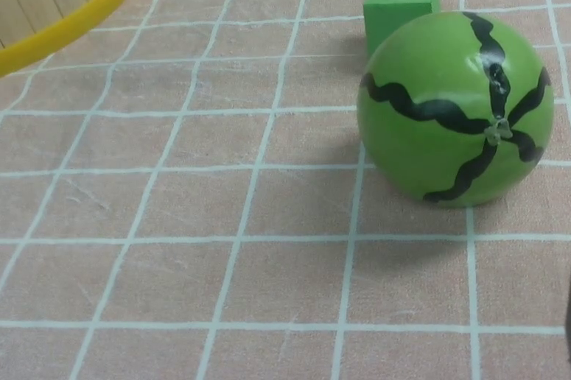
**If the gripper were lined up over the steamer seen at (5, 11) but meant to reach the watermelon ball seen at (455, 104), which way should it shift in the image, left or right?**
right

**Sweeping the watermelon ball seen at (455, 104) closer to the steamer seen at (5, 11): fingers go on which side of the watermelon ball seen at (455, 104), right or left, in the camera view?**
right

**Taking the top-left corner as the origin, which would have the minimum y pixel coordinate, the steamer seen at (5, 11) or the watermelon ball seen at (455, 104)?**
the steamer

